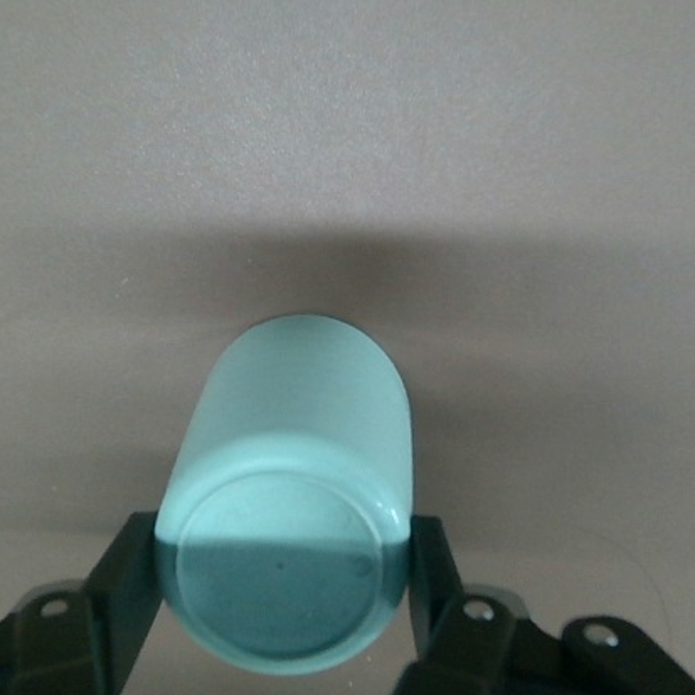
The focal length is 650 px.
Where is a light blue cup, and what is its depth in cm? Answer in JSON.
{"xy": [285, 510], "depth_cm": 13.7}
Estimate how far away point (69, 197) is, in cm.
20.5
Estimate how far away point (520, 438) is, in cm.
21.9
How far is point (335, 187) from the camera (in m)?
0.20
